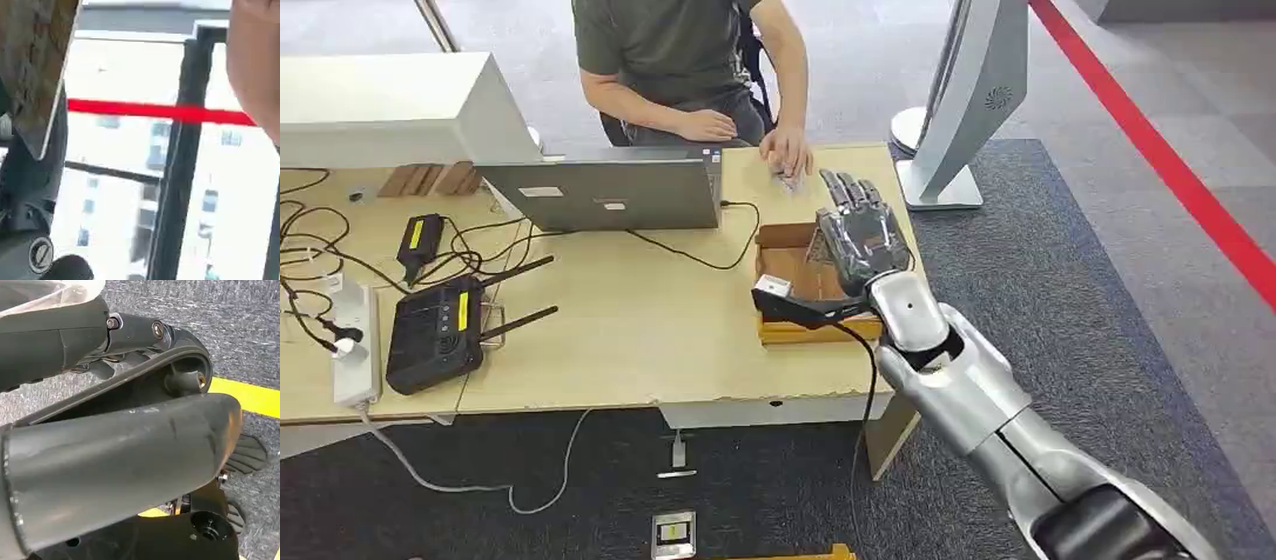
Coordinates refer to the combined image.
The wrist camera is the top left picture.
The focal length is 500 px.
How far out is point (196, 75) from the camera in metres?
3.566

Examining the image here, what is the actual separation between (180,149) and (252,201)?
1.777ft

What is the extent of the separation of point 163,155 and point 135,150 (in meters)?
0.192

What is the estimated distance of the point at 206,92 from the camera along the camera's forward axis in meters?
3.549

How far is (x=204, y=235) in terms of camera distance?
3.463 metres

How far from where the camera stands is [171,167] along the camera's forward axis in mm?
3471

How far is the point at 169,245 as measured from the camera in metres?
3.462

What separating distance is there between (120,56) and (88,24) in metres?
0.337

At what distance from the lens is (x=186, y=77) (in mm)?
3573

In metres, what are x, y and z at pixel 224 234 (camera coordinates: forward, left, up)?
(3.440, -0.510, -0.598)

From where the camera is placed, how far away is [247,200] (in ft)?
11.257

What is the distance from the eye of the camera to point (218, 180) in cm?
347.6

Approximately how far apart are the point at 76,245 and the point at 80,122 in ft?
2.923

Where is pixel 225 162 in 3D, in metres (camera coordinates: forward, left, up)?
(3.477, -0.522, -0.141)

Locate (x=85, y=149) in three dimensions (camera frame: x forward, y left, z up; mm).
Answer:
(3683, 400, -67)

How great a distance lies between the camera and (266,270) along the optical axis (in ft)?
11.051

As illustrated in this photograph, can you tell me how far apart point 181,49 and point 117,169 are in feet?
3.035
